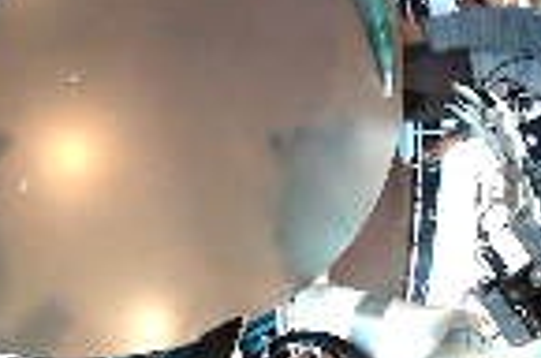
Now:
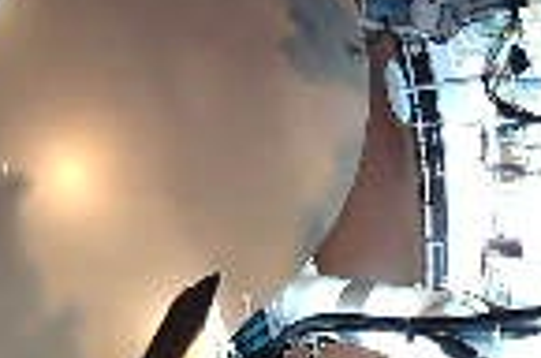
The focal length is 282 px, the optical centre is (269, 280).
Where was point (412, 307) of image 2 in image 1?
[432, 322]
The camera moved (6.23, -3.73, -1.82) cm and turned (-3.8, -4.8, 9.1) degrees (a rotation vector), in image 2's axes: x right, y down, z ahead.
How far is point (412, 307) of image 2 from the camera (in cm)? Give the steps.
Same point in image 1: (432, 322)
Lens distortion: too large to triangulate
Depth ≈ 33.1 cm
